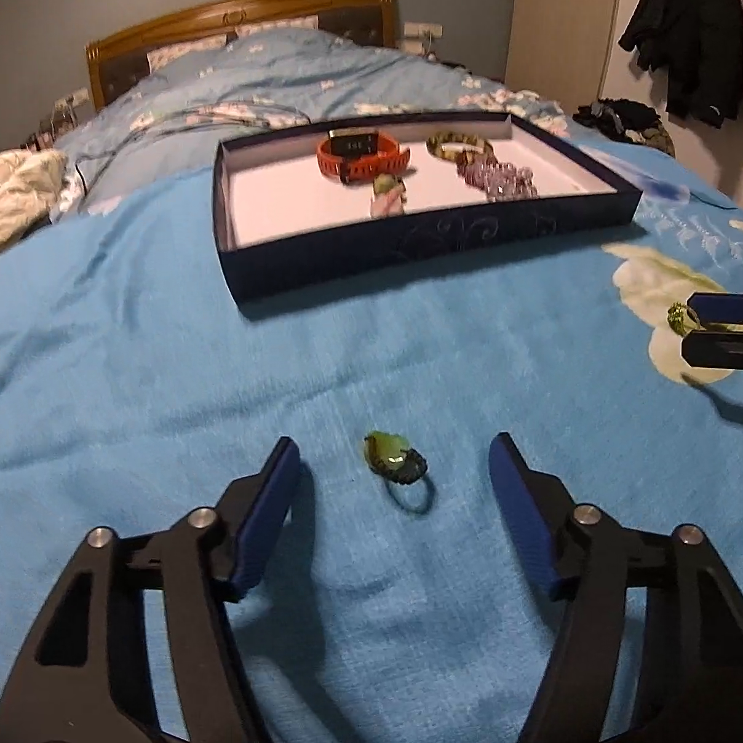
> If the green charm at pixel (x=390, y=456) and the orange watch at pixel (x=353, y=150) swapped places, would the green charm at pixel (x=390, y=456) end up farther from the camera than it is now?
yes
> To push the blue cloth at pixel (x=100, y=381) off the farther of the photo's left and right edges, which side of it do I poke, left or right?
left
